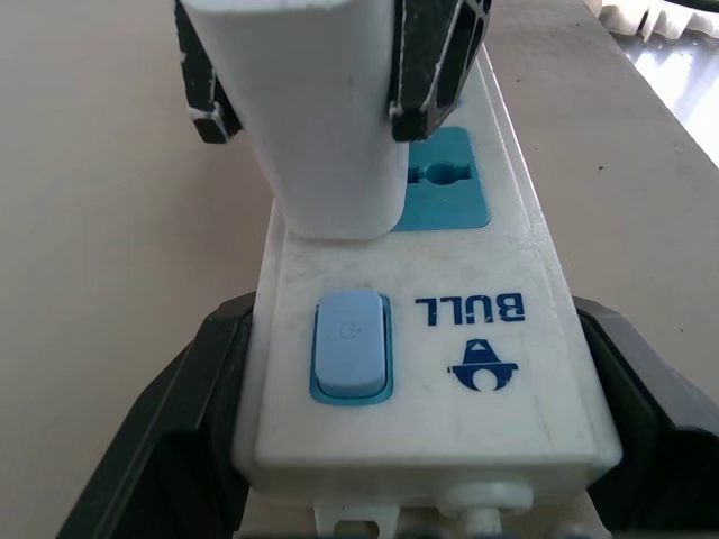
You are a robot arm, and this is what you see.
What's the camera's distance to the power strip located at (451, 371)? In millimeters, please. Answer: around 74 mm
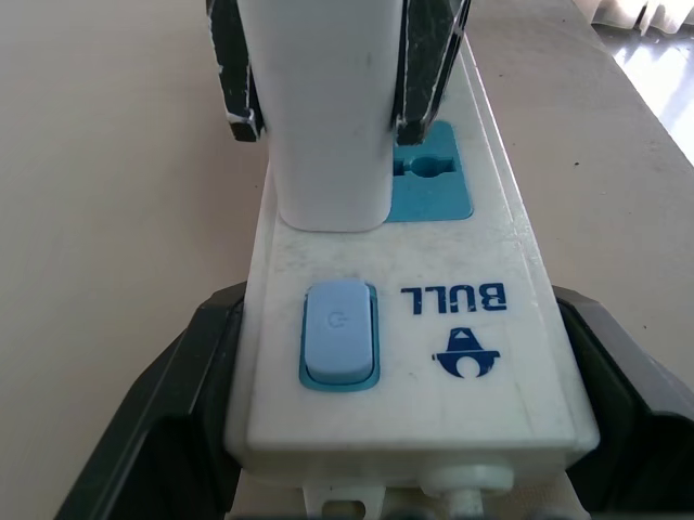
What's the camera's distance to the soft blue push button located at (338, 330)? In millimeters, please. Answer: around 73 mm
